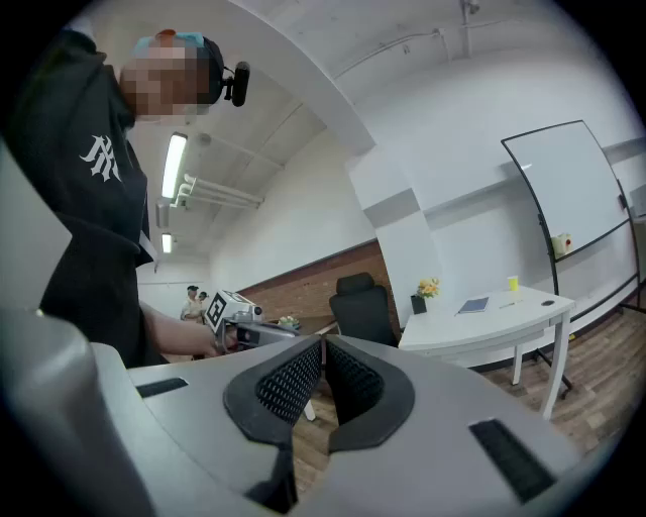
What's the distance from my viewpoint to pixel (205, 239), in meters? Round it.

Roughly 3.4 m.

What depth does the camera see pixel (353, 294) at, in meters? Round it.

Estimated at 1.3 m.

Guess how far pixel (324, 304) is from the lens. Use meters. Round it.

Roughly 1.8 m.

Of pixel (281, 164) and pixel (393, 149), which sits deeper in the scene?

Pixel (281, 164) is further away.

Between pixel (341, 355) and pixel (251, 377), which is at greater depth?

Pixel (341, 355) sits farther back.

